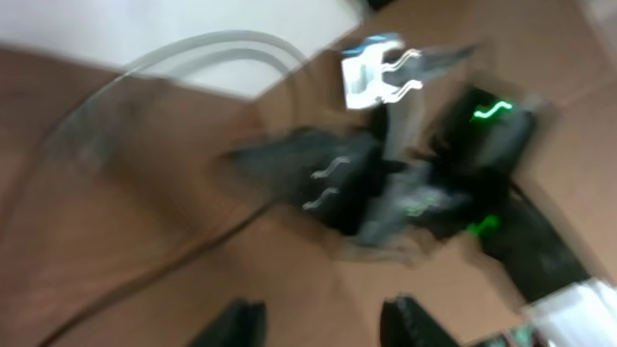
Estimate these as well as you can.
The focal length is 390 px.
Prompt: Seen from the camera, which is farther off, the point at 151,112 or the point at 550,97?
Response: The point at 550,97.

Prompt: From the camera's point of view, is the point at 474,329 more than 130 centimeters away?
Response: No.

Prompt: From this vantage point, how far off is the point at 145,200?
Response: 59.1 centimeters.

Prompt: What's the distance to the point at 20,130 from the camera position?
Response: 47.9 centimeters.

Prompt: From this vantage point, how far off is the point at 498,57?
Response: 84.7 centimeters.

